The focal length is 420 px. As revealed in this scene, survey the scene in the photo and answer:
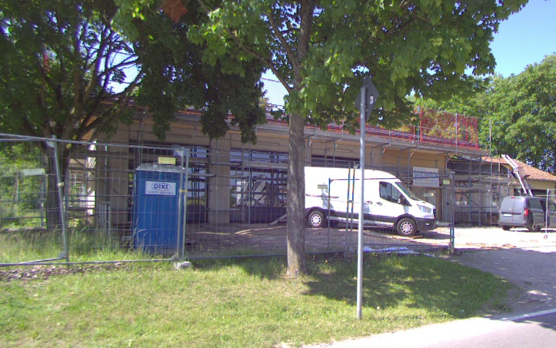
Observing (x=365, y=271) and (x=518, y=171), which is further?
(x=518, y=171)

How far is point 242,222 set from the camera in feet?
67.1

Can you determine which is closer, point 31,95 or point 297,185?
point 297,185

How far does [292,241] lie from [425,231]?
11.4m

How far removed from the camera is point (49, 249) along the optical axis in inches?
299

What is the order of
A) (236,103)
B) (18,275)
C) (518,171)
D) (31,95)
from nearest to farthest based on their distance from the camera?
(18,275) < (236,103) < (31,95) < (518,171)

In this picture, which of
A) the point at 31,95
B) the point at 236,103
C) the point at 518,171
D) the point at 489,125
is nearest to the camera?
the point at 236,103

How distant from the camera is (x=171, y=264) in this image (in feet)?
22.9

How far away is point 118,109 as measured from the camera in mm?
13018

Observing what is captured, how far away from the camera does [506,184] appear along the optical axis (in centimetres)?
3030

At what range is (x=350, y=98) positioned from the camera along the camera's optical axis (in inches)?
247

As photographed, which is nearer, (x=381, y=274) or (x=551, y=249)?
(x=381, y=274)

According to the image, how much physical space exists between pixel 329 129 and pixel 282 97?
14.1 m

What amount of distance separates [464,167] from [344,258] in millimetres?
20672

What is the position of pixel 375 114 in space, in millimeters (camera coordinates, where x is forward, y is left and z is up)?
(8988, -2132, 1230)

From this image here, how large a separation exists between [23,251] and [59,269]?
1.39 meters

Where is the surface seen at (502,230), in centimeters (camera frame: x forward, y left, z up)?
(1845, -1042, -251)

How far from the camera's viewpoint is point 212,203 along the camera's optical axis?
65.5ft

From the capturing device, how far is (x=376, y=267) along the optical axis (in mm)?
7681

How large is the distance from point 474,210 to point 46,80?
2678cm

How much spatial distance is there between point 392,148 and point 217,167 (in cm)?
1156

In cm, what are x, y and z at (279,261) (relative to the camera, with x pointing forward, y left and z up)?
(738, -3, -149)

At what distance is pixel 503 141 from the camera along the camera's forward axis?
127ft
